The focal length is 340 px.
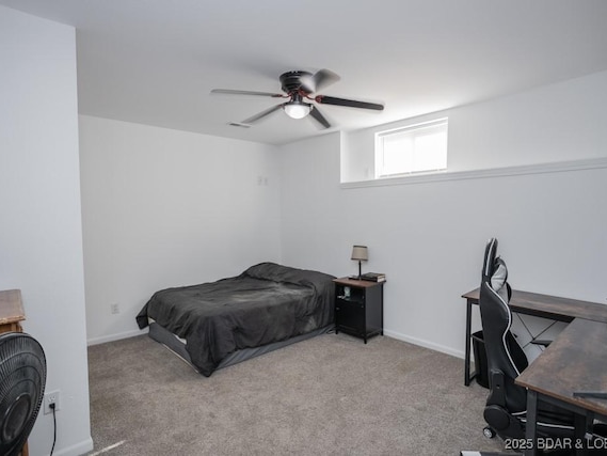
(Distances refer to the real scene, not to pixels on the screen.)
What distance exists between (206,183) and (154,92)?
1.80 m

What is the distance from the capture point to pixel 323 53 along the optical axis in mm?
2275

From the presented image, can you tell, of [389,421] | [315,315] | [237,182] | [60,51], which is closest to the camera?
[60,51]

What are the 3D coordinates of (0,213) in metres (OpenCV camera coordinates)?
(-1.56, -0.08, 1.81)

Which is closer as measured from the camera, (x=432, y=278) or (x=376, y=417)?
(x=376, y=417)

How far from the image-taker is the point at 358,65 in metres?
2.47

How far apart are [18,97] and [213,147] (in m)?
2.93

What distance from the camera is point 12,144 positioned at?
6.01ft

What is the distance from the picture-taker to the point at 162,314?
3699 mm

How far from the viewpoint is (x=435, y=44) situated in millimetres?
2133

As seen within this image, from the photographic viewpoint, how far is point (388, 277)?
13.2 ft

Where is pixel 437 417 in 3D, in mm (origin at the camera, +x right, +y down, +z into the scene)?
(943, 1324, 2386)

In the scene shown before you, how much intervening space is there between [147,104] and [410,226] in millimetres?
2944

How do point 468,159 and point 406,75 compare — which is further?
point 468,159

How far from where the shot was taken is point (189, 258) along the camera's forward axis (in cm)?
458

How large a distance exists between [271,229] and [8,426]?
4583 millimetres

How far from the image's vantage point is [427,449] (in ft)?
6.80

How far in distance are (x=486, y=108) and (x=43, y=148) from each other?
3488 mm

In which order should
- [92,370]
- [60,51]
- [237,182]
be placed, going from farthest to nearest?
[237,182] → [92,370] → [60,51]

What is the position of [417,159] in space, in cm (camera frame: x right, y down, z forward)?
(131, -78, 391)

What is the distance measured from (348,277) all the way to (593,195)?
100 inches

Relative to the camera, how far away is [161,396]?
2736 millimetres

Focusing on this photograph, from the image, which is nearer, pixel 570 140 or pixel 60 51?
pixel 60 51
